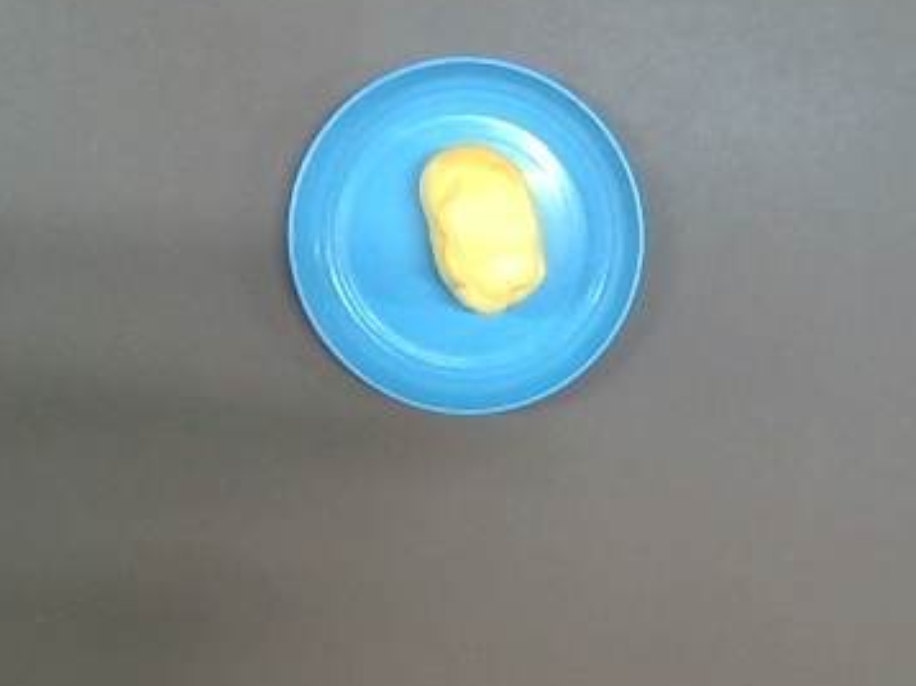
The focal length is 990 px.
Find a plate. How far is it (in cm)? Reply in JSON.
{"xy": [379, 305], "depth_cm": 56.8}
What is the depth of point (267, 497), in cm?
59.8
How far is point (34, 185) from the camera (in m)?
0.552
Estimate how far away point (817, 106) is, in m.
0.561
